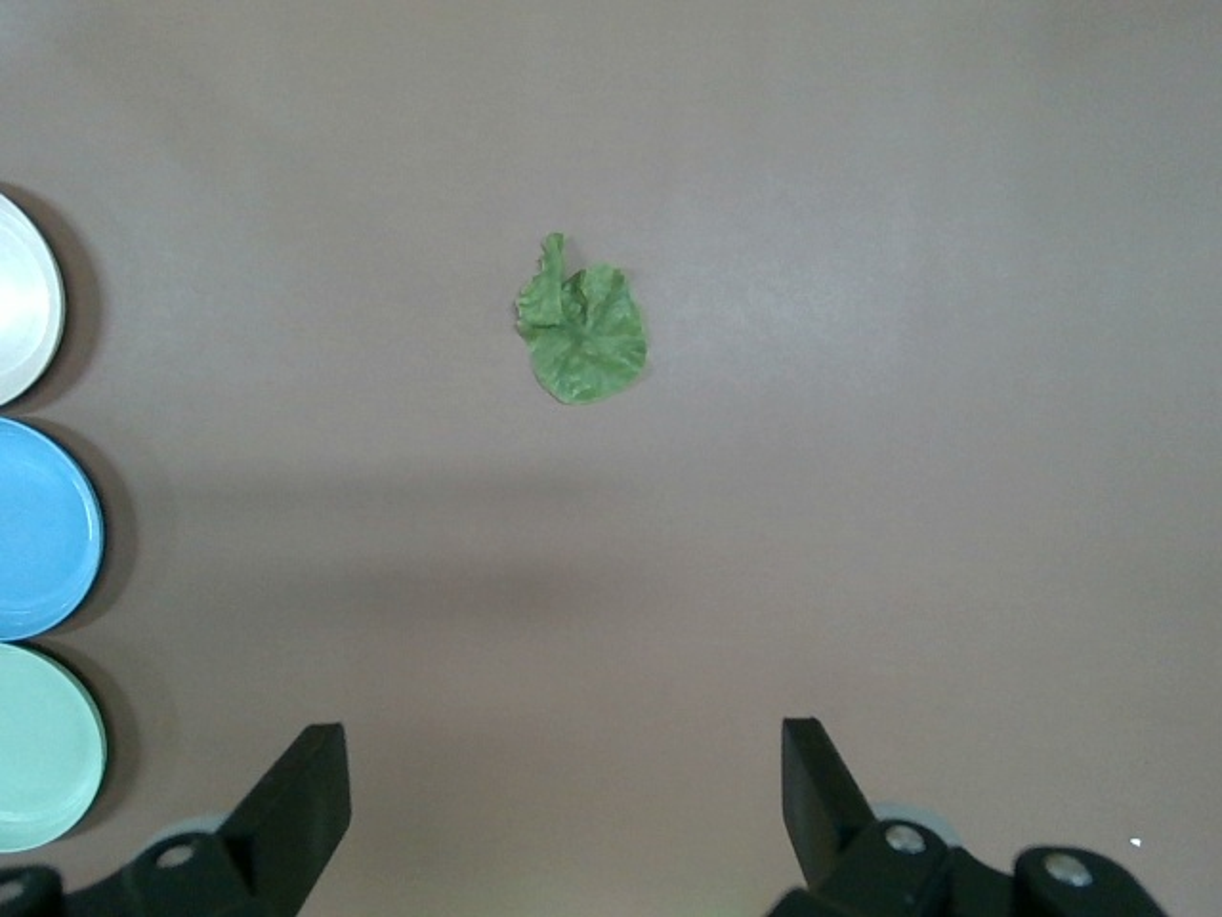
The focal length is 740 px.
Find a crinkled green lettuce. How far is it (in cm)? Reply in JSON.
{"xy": [579, 329], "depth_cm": 61.2}
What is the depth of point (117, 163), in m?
0.613
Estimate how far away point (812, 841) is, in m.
0.126
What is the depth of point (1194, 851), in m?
0.654
